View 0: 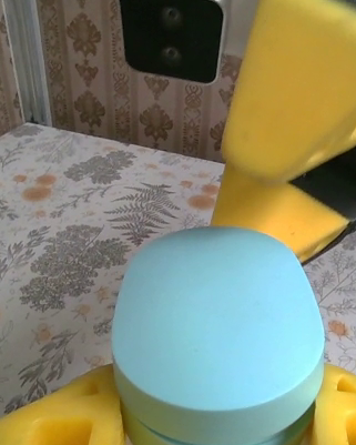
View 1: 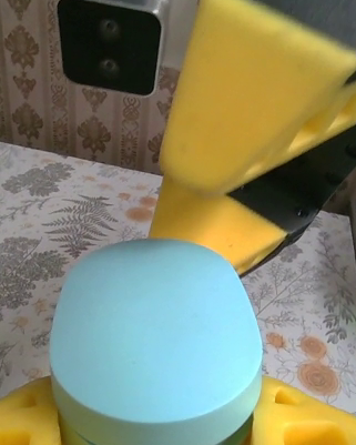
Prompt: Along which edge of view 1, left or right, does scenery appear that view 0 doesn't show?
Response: right

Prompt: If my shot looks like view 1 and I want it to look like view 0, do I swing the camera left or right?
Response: left

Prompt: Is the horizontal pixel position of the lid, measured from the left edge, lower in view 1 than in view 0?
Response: yes

